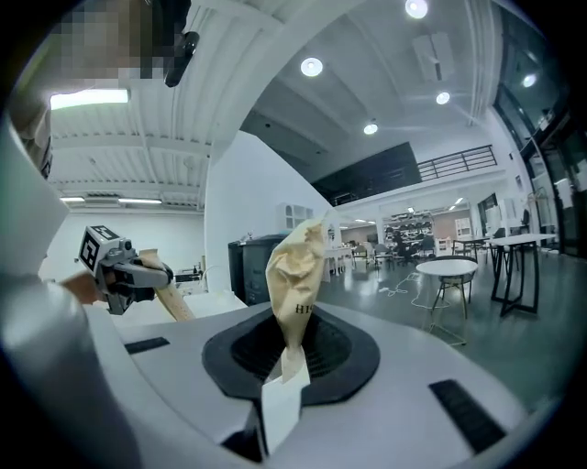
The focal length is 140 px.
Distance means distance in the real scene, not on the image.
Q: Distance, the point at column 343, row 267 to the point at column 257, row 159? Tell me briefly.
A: About 4.09 m.
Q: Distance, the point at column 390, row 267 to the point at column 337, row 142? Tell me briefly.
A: About 6.34 m.
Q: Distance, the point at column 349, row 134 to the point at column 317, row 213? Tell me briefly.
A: About 4.97 m.
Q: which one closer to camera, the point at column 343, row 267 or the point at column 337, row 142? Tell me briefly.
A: The point at column 343, row 267, I think.
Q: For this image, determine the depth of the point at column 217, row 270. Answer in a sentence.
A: That's 1.39 m.
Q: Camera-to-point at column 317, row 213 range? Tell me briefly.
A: Around 4.09 m.
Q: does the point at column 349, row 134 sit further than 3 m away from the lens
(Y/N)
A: Y
